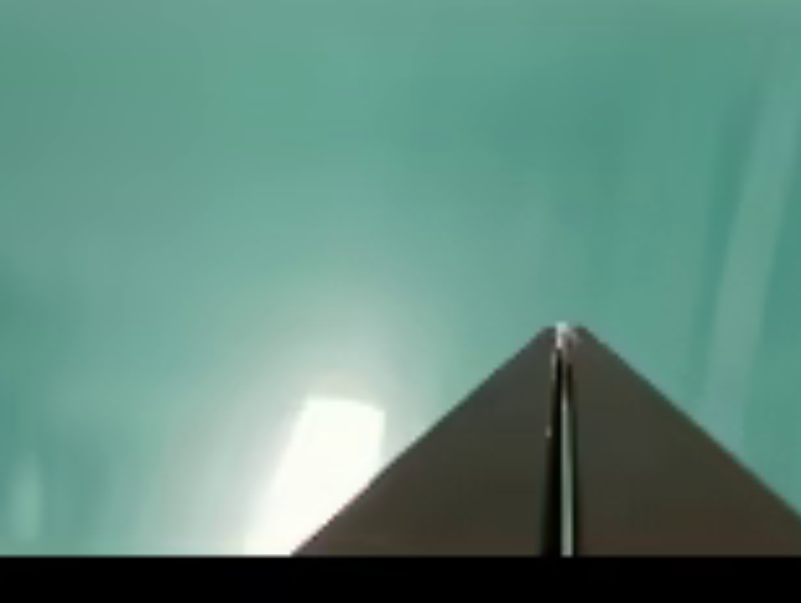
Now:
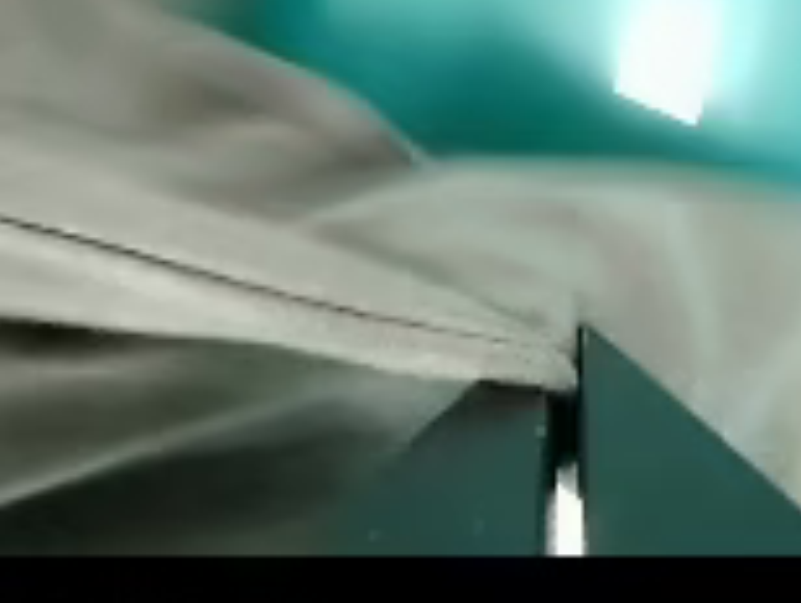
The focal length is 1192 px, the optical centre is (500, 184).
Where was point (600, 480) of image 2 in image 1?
on the gripper
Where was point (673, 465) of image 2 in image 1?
on the gripper
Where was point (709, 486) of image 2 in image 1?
on the gripper
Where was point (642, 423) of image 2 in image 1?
on the gripper
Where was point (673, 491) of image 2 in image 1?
on the gripper
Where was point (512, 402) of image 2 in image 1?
on the gripper
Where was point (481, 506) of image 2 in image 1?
on the gripper
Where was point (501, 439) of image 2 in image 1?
on the gripper
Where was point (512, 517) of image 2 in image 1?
on the gripper
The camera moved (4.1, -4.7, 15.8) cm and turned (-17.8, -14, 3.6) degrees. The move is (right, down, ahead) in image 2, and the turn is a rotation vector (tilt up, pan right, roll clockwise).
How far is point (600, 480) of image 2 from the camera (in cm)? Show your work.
Match in image 1: it moves with the camera, so can't triangulate
Estimated depth ≈ 12.2 cm
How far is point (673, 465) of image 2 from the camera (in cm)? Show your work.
Match in image 1: it moves with the camera, so can't triangulate
Estimated depth ≈ 12.0 cm
